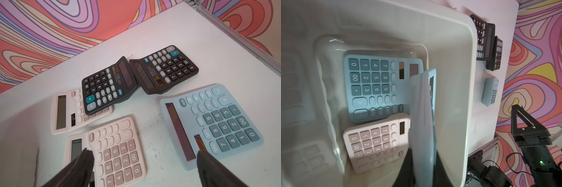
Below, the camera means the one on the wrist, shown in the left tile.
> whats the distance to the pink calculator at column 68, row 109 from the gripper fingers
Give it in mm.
297 millimetres.
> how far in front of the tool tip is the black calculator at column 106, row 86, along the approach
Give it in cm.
20.9 centimetres.
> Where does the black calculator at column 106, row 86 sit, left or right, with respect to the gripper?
Left.
